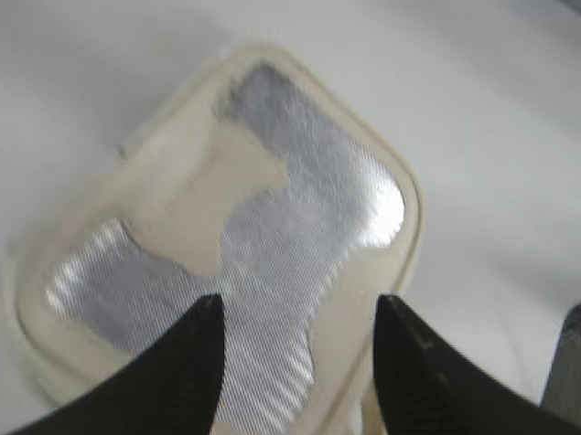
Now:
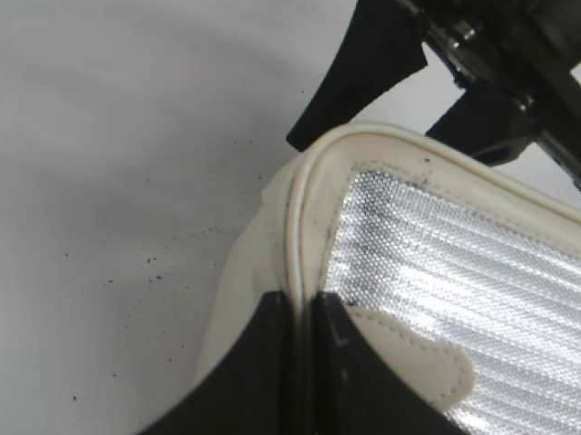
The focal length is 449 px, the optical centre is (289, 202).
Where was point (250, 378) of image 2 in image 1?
on the gripper
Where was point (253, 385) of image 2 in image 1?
on the gripper
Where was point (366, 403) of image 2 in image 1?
on the gripper
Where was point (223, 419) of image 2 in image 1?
on the gripper
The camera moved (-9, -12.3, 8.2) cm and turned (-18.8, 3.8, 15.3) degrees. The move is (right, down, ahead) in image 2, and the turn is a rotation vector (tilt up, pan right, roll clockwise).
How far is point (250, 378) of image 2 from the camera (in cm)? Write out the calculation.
In image 1: it moves with the camera, so can't triangulate
Estimated depth: about 7.8 cm
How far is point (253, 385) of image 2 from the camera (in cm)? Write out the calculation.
In image 1: it moves with the camera, so can't triangulate
Estimated depth: about 7.6 cm
